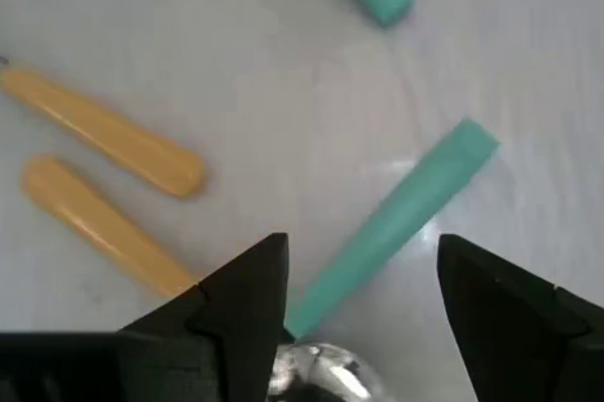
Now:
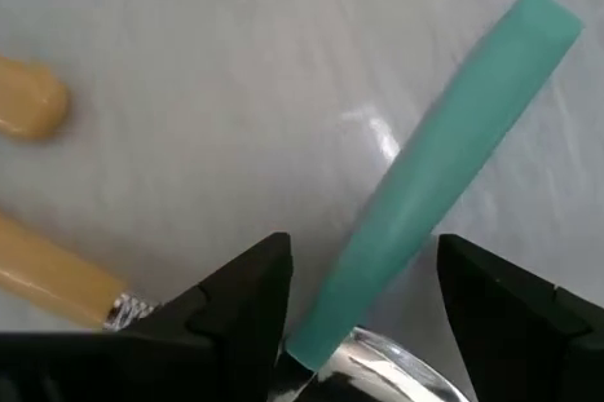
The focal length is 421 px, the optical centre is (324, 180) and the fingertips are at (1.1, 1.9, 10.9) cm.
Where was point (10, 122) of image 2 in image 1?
[165, 184]
